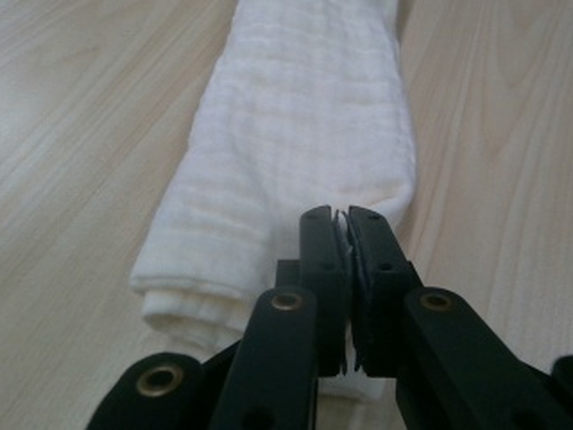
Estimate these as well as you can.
Between pixel (412, 76) and pixel (74, 232), the object deeper in the scene is pixel (412, 76).
From where the picture was taken, pixel (312, 264) is about 79mm away.
The distance between the lens and pixel (230, 90) is 144mm.
The segment joining pixel (230, 90) and pixel (412, 76) has a length of 78mm.
By my estimate, pixel (316, 154) is 126mm from the camera.
Measured from the camera, pixel (20, 169) is 138mm away.
